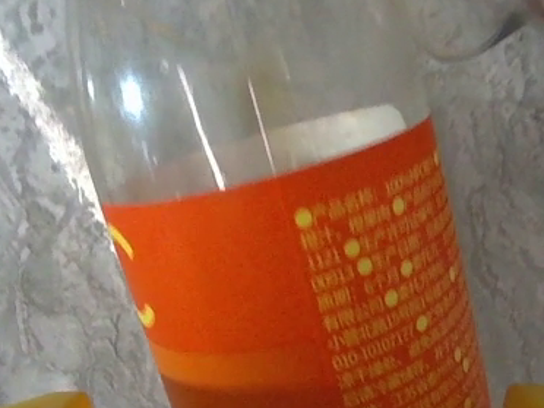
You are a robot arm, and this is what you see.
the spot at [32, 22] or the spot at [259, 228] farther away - The spot at [32, 22].
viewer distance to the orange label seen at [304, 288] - 3 in.
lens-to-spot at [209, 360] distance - 3 in.
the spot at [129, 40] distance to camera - 5 in.
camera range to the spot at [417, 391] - 3 in.
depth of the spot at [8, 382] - 6 in.
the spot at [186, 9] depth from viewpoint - 5 in.
